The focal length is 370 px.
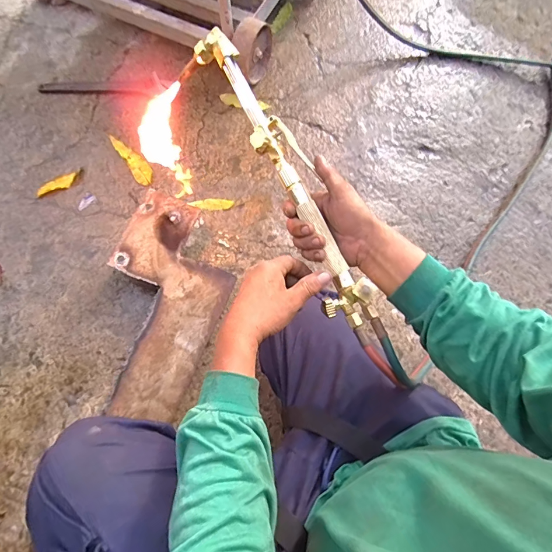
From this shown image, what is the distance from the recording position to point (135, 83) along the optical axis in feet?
3.43

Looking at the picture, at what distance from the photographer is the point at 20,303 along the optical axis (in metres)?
0.84

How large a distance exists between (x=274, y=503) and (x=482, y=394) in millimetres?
249

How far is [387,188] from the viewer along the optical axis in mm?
936

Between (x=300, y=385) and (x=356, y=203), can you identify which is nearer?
(x=356, y=203)

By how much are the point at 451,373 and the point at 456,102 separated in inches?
36.78

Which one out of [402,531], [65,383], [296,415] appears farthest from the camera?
[65,383]

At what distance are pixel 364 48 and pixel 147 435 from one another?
117.1 cm

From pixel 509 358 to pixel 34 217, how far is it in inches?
40.07

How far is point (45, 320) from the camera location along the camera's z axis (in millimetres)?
819

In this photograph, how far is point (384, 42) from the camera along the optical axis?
3.673ft

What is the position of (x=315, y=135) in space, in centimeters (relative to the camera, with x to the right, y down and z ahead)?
(10.5, -37.3, 98.4)

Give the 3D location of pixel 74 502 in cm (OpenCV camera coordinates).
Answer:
(-22.7, 25.5, 41.7)

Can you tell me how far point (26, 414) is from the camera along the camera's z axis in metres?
0.76

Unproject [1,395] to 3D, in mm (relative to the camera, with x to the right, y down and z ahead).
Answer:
(-571, 249, 770)

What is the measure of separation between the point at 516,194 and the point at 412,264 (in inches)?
31.32

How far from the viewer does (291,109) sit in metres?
1.01

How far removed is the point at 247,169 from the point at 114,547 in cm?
79.7

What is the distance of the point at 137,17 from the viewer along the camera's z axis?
104.5 centimetres

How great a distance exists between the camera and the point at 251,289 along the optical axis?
0.42m

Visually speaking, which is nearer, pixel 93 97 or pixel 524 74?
pixel 93 97

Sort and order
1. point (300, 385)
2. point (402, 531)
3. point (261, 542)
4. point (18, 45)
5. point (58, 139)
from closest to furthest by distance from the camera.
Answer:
point (402, 531)
point (261, 542)
point (300, 385)
point (58, 139)
point (18, 45)
